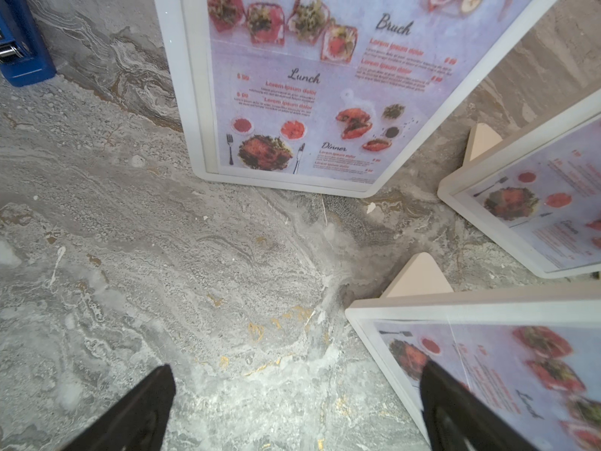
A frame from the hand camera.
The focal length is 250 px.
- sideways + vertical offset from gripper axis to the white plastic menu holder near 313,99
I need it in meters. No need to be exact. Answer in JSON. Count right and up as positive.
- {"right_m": 0.01, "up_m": 0.09}
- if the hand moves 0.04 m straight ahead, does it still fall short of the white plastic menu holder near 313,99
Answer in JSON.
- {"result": true}
